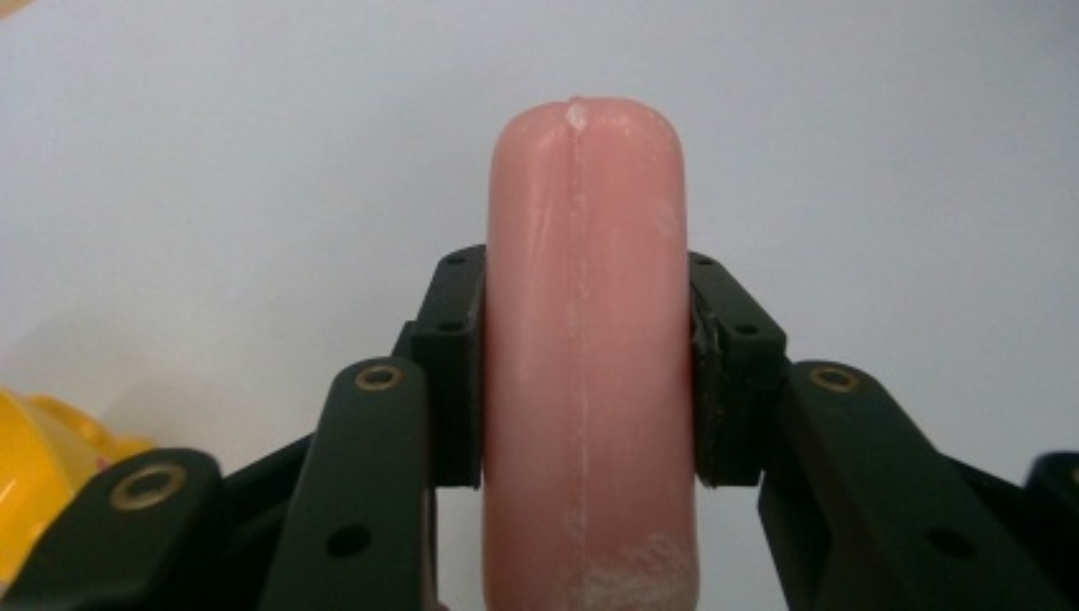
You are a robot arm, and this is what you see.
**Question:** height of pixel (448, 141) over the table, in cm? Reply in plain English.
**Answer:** It's 0.0 centimetres up.

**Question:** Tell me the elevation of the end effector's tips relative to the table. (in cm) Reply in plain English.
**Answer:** The drop is 10.2 centimetres.

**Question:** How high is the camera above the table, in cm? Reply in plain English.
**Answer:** The camera is at 20.3 centimetres.

